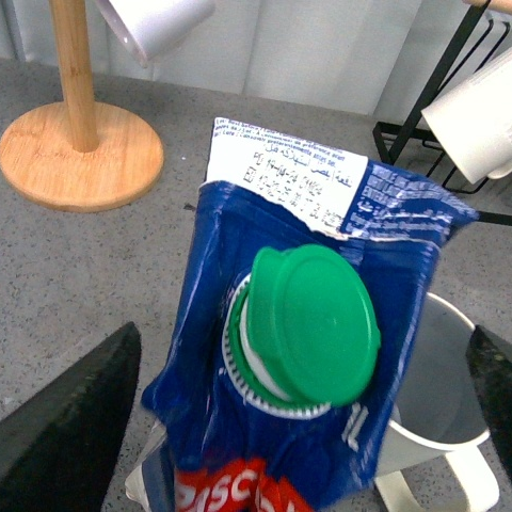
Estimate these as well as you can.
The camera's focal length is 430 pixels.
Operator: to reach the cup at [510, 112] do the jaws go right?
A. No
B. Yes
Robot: B
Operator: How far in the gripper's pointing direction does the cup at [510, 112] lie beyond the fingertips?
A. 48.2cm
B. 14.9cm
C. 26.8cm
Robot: C
